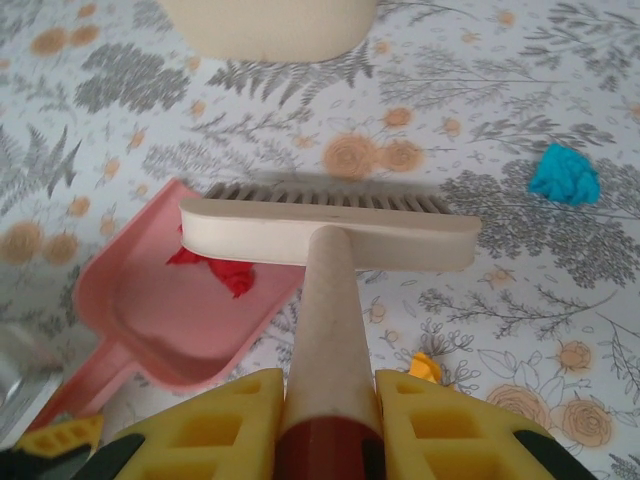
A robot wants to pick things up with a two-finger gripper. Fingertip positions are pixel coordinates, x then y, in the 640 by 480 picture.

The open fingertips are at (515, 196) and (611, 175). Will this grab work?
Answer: Yes

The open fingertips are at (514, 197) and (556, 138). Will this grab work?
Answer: No

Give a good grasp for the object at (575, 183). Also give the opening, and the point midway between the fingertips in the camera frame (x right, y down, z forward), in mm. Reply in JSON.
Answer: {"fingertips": [[533, 220], [589, 148]], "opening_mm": 77, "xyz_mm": [177, -42, 286]}

